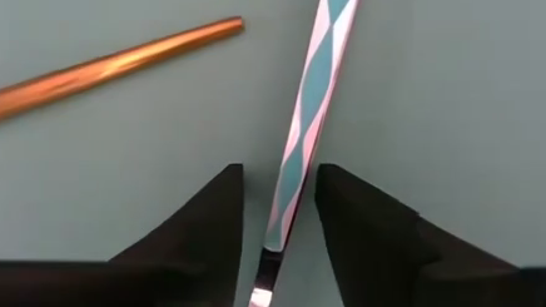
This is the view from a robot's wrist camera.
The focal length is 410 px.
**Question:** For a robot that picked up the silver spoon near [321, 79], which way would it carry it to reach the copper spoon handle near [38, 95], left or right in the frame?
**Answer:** left

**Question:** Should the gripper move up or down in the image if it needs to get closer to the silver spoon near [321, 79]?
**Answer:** up

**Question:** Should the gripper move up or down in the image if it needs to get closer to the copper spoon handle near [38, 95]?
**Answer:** up

